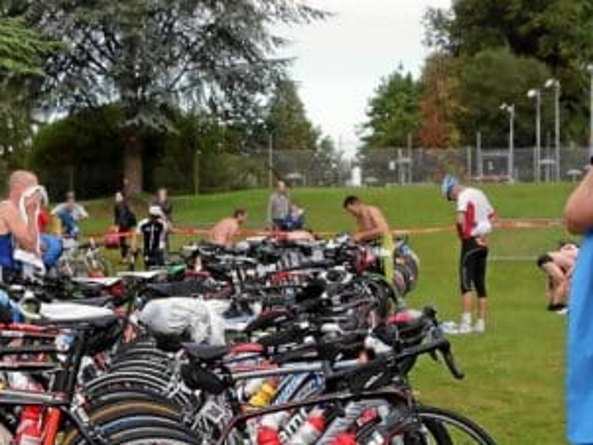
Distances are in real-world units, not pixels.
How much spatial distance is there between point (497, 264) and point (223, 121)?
21431mm

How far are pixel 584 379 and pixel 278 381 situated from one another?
3.97 ft

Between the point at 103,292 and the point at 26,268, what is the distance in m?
3.06

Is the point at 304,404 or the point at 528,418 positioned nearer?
the point at 304,404

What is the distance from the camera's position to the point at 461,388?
12954 millimetres

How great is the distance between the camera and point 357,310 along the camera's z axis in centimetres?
828

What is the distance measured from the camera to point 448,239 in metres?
37.5

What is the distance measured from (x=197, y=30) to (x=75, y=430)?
42742mm

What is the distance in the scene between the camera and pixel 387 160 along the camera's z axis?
61.2 metres

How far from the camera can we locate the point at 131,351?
8.34 metres

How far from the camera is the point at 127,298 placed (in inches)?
377

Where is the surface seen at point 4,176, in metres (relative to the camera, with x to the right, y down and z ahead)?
(-12.76, -2.04, 71.69)

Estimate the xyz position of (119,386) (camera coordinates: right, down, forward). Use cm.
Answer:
(-82, 76, 750)

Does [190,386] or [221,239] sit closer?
[190,386]

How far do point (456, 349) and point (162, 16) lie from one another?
33.0 metres

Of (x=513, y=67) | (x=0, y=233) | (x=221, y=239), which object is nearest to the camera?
(x=0, y=233)

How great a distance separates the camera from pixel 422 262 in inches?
1312

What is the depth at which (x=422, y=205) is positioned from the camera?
156 feet

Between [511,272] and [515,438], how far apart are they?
18.8 m

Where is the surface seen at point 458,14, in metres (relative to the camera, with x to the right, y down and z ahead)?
(8.04, -10.36, 79.53)

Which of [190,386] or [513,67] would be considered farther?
[513,67]

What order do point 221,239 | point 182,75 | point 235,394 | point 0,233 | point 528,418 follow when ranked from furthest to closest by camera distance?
point 182,75
point 221,239
point 0,233
point 528,418
point 235,394

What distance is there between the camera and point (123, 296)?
31.4 feet
